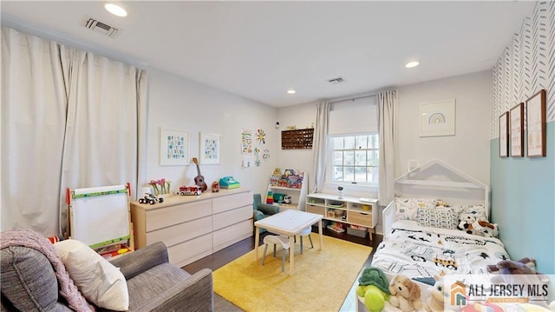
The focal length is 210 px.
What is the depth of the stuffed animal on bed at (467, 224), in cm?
254.7
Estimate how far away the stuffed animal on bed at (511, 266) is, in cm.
146.1
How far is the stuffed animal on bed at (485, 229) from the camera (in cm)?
237.2
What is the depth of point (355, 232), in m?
3.59
